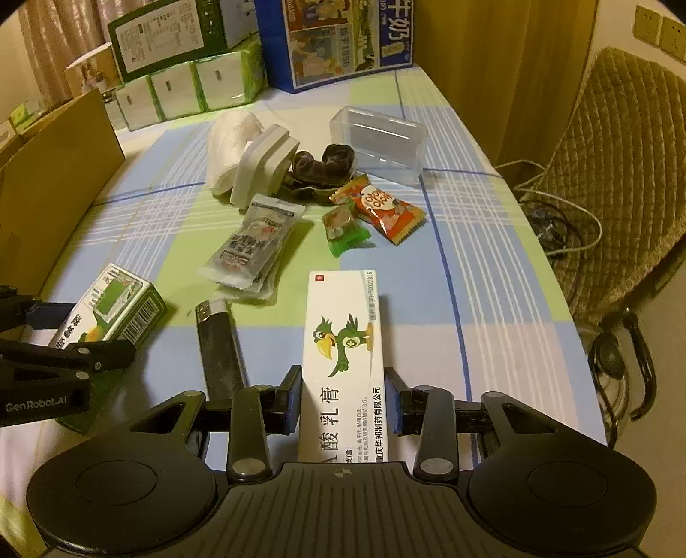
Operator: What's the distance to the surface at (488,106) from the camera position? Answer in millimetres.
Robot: Looks like 628 mm.
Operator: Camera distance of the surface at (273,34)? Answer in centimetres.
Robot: The depth is 36.8 cm.
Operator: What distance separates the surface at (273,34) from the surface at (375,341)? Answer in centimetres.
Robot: About 49.9 cm.
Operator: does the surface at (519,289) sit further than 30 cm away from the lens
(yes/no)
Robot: no
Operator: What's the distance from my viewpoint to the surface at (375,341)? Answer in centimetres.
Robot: It's about 14.3 cm away.
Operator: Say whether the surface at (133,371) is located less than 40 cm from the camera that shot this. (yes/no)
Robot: yes
